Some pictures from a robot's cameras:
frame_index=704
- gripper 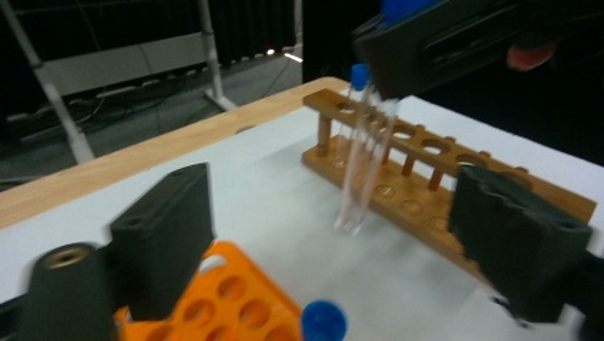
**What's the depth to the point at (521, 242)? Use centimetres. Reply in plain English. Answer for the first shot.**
The estimated depth of the point at (521, 242) from the camera is 6.5 centimetres.

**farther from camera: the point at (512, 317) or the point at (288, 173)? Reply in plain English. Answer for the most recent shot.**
Comparing how far the point at (512, 317) and the point at (288, 173) are from the camera, the farther is the point at (288, 173).

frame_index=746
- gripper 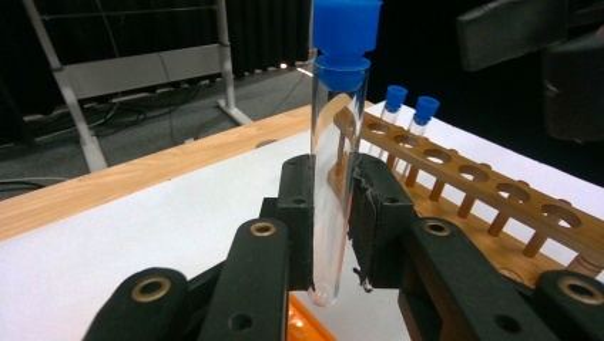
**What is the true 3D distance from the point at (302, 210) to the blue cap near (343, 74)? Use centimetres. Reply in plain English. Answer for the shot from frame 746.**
The Euclidean distance from the point at (302, 210) to the blue cap near (343, 74) measures 3.4 centimetres.

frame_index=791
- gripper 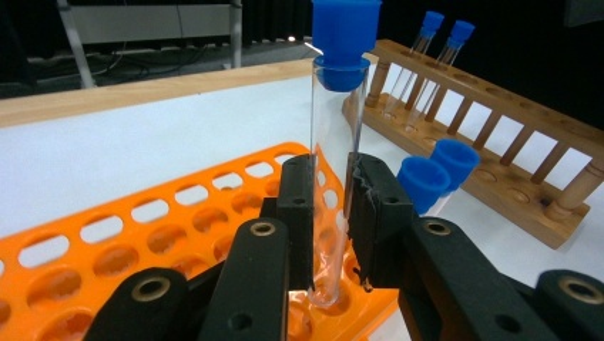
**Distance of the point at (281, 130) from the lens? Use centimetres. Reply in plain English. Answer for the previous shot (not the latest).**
Seen from the camera, the point at (281, 130) lies at a depth of 49.4 centimetres.

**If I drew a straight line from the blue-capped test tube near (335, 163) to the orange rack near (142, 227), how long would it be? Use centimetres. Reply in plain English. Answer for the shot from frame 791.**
A string stretched from the blue-capped test tube near (335, 163) to the orange rack near (142, 227) would measure 11.6 centimetres.

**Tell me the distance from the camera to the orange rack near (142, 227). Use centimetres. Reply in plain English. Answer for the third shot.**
The depth of the orange rack near (142, 227) is 15.1 centimetres.

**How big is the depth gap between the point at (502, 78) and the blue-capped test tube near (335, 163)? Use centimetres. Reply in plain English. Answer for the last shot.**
Along the optical axis, the point at (502, 78) is offset behind the blue-capped test tube near (335, 163) by 79.0 centimetres.

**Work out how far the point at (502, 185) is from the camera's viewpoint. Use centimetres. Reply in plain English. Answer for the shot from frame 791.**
The z-distance from the camera to the point at (502, 185) is 27.9 centimetres.

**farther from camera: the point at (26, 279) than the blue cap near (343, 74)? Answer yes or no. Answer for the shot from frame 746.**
yes

